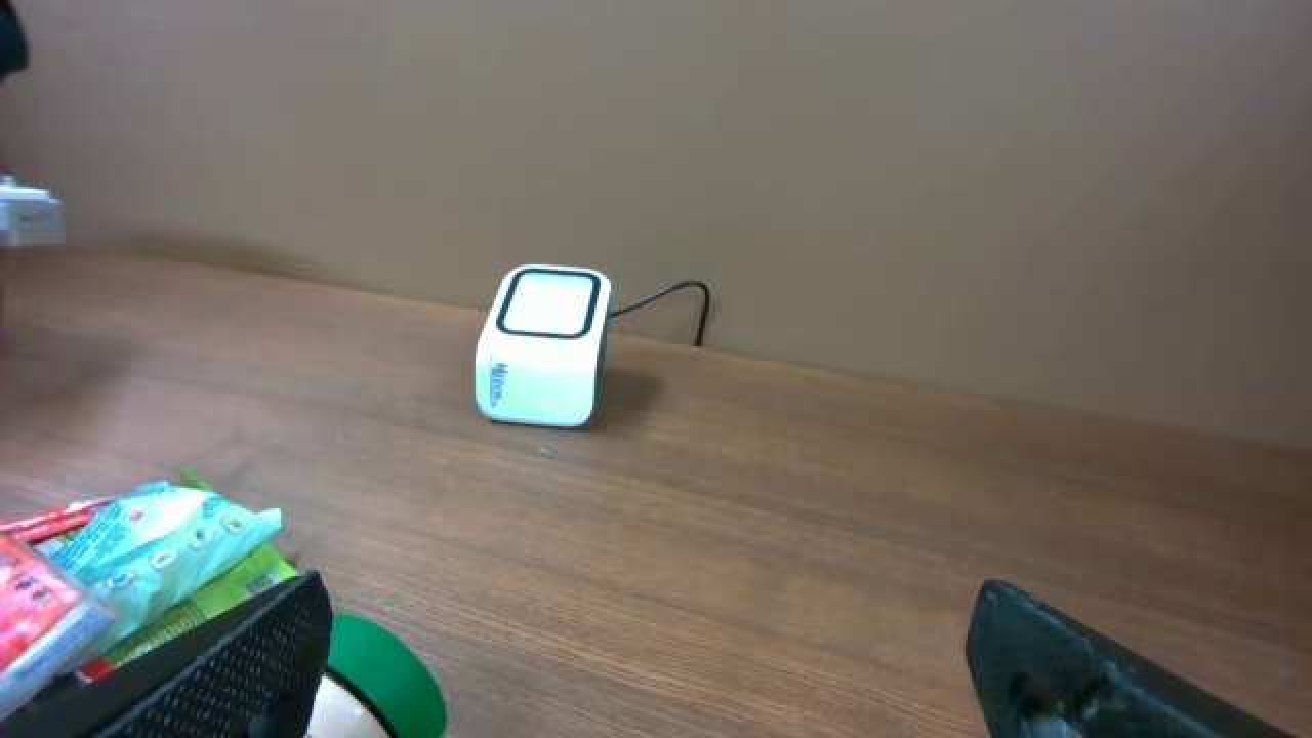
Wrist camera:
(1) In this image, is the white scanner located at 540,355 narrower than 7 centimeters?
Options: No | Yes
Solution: No
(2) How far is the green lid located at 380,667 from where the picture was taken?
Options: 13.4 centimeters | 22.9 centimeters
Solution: 22.9 centimeters
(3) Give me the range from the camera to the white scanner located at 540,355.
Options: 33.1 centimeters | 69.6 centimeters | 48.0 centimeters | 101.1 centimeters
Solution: 48.0 centimeters
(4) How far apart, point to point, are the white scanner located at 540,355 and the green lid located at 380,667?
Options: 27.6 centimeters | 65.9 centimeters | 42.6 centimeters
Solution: 27.6 centimeters
